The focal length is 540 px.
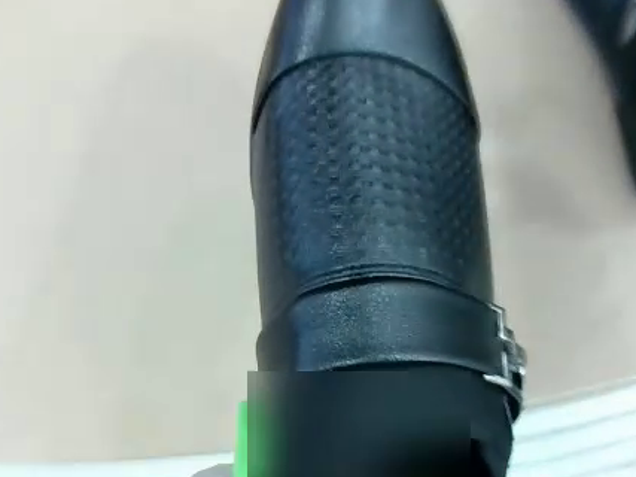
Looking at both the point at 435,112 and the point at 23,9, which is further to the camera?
the point at 23,9

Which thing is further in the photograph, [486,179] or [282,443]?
[486,179]

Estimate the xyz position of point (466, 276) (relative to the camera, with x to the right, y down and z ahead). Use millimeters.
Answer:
(37, 9, 130)

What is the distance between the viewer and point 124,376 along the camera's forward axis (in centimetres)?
32.4

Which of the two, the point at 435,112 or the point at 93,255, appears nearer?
the point at 435,112

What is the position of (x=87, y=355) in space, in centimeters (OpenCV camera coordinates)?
(-15.0, 7.5, 32.3)

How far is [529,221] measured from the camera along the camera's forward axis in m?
0.297

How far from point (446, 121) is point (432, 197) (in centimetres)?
2.7

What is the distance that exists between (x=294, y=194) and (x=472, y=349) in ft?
0.194

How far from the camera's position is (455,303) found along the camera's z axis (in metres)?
0.122

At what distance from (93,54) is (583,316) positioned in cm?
33.6

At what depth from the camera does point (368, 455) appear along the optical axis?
0.321 feet

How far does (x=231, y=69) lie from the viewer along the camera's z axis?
0.292 metres

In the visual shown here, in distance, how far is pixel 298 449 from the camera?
101mm

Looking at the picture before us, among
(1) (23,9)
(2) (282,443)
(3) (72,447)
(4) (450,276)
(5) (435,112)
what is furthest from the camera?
(3) (72,447)

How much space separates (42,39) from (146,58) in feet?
0.246

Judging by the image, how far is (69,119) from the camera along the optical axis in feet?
0.986

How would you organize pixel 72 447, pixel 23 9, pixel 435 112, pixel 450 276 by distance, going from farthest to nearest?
1. pixel 72 447
2. pixel 23 9
3. pixel 435 112
4. pixel 450 276

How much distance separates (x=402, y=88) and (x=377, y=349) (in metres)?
0.073

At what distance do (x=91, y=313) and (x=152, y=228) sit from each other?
0.071 m

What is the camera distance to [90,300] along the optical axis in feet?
1.041

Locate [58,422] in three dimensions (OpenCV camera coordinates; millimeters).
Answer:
(-181, 128, 333)

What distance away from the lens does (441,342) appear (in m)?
0.115
